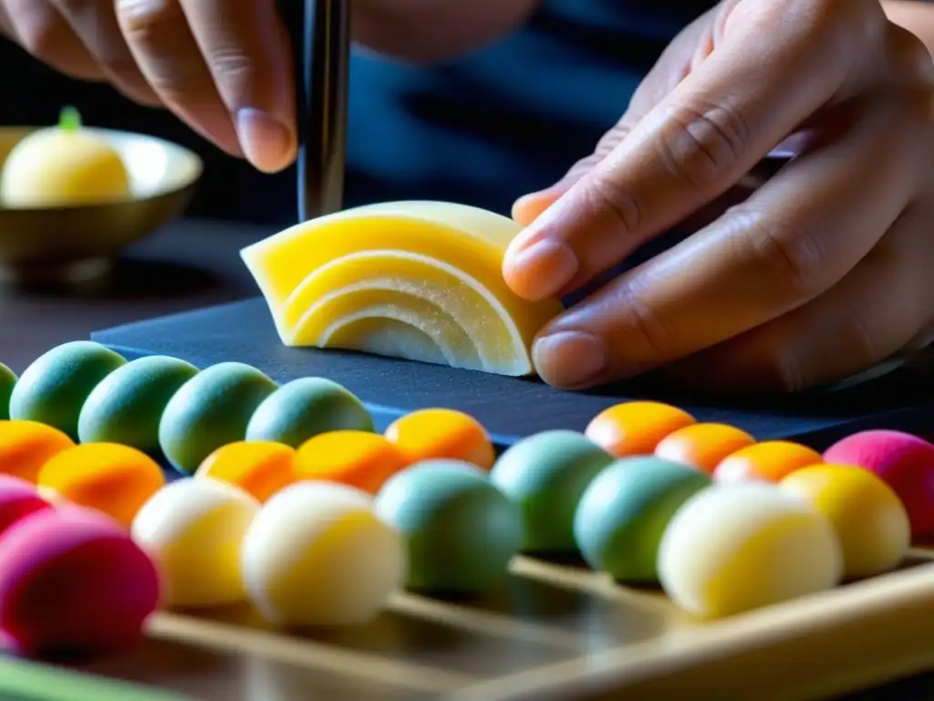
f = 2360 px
Question: Which is nearer in depth, the yellow wagashi sweet near (400,285) or the yellow mochi ball near (746,549)?
Answer: The yellow mochi ball, it seems.

Question: How far back from the lens is the green mochi ball near (451,528)?
Answer: 376 mm, roughly.

Question: Camera distance of the orange mochi ball near (103,478)?
Answer: I'd estimate 401 mm.

Question: From this vantage point, how far off is pixel (226,584)?
Answer: I'd say 378 mm.

Question: Quick one: depth of pixel (876,402)?
Answer: Roughly 484 mm.

Question: What's the depth to pixel (318,560)?
Answer: Close to 362 mm.

Question: please estimate depth for pixel (667,75)
Answer: 593 mm or so.

